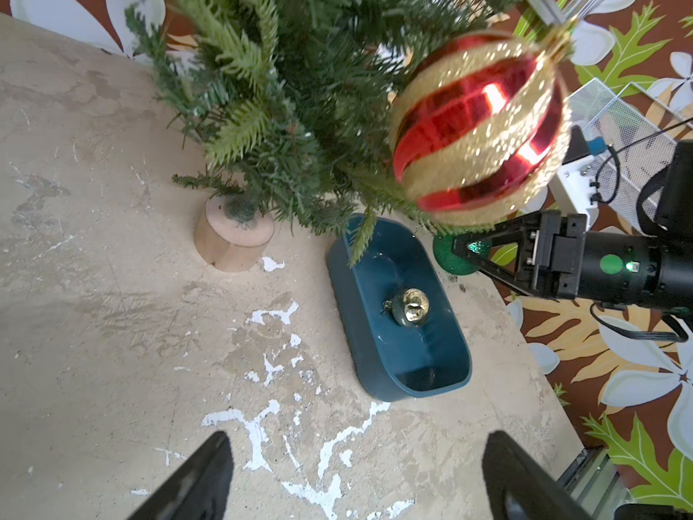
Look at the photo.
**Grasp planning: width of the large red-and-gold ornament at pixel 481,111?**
Approximately 7.1 cm

